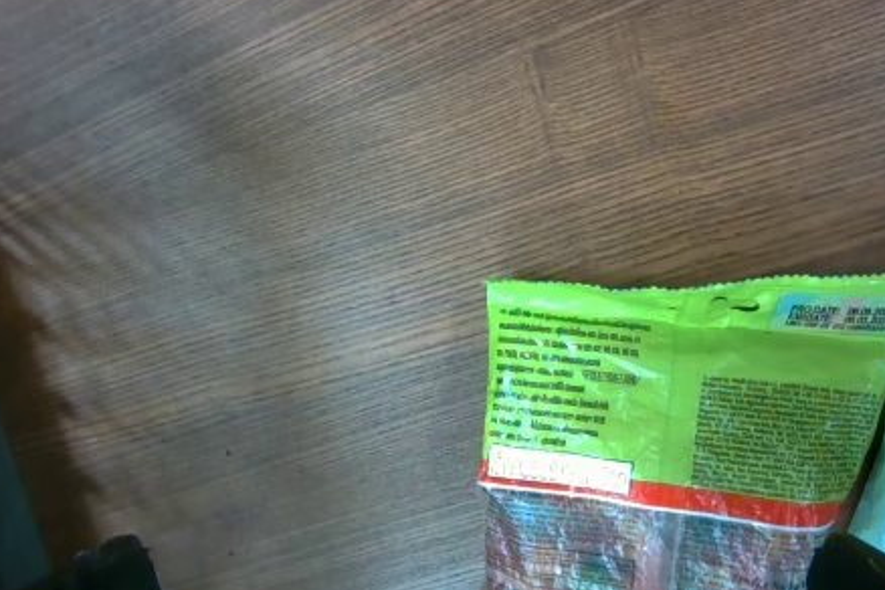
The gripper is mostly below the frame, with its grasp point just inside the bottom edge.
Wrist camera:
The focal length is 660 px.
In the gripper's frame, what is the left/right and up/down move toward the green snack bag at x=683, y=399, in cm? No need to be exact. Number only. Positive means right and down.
[7, 4]
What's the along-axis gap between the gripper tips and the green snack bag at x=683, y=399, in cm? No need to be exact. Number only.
12
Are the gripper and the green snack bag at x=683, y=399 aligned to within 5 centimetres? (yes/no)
No
